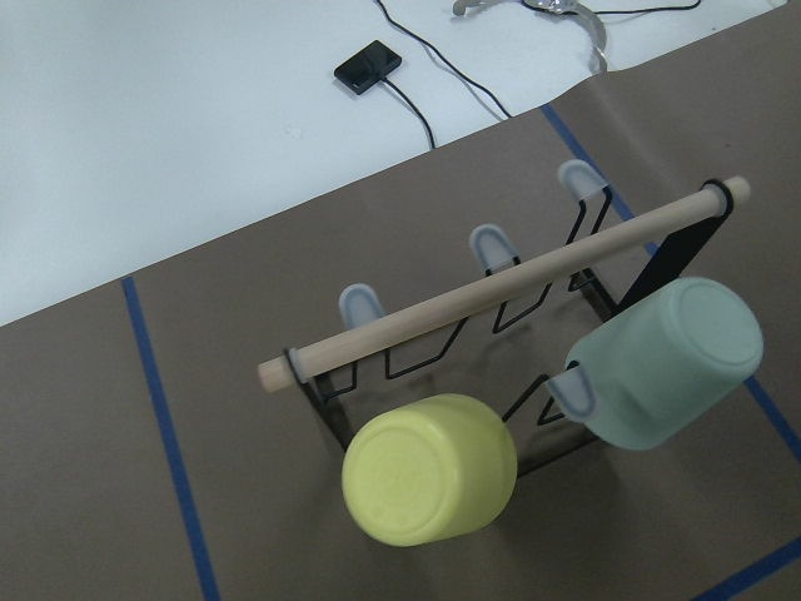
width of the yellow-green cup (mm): 61
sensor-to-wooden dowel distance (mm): 273
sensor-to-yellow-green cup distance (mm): 254
